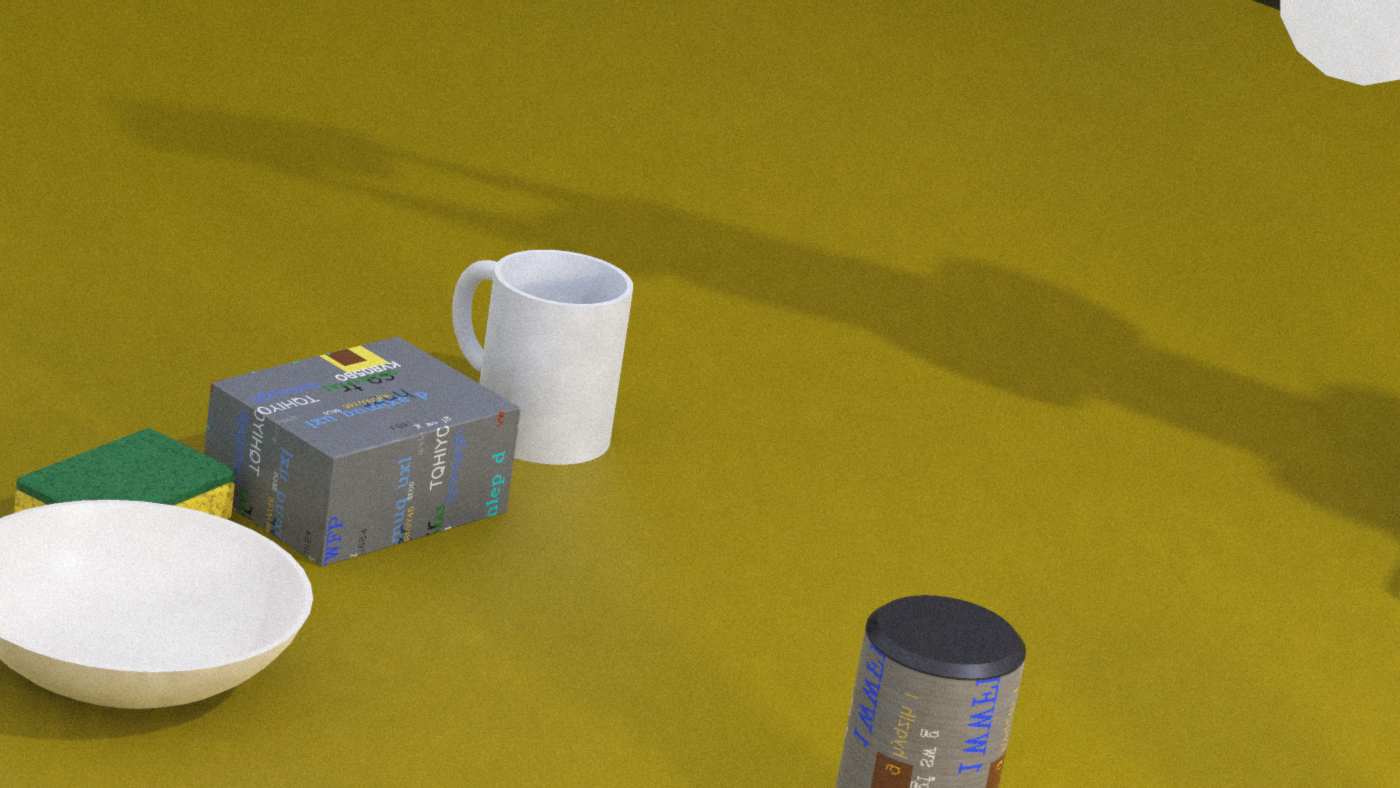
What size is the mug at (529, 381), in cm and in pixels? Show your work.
True size ≈ 11.0 cm
Opposite edges: (518, 458), (549, 250)
Apparent size = sqrt((549 - 518)^2 + (458 - 250)^2) = 210 px
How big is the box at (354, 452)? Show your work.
True size ≈ 14.1 cm
Opposite edges: (233, 482), (519, 412)
Apparent size = sqrt((519 - 233)^2 + (482 - 412)^2) = 294 px
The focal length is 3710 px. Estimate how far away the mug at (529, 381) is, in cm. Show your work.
Depth = focal length * true size / apparent size = 3710 * 11.0 / 210 = 194.3 cm
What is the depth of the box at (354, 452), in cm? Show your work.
Depth = focal length * true size / apparent size = 3710 * 14.1 / 294 = 177.9 cm
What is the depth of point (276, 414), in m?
1.75
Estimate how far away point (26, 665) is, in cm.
155.6
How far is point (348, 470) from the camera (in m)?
1.73
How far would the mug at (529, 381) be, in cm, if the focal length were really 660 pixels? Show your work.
Depth = focal length * true size / apparent size = 660 * 11.0 / 210 = 34.6 cm
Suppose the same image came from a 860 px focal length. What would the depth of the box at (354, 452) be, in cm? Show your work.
Depth = focal length * true size / apparent size = 860 * 14.1 / 294 = 41.2 cm
